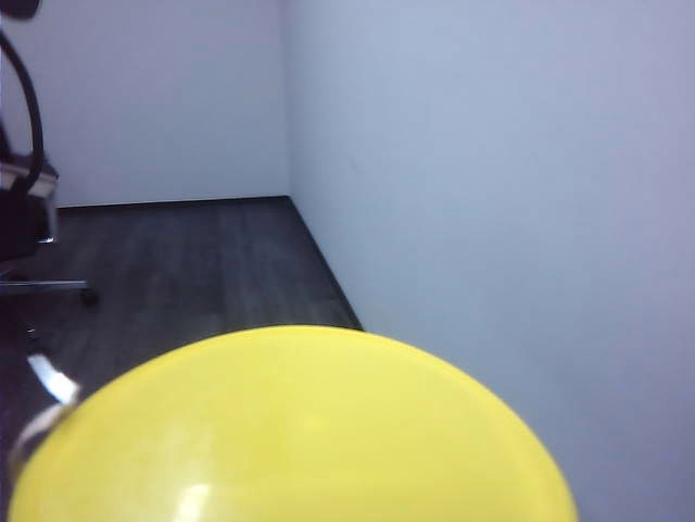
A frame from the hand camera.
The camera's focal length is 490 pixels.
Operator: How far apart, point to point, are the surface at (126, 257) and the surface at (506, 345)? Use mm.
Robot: 2281 millimetres.
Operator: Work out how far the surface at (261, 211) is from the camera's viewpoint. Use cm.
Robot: 330.4 centimetres.
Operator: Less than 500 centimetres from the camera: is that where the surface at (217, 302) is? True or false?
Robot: True.
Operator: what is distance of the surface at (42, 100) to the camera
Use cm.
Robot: 268.8 centimetres.
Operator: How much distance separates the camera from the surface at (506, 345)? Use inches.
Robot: 35.7 inches.
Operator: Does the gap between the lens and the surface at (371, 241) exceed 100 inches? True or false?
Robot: False.
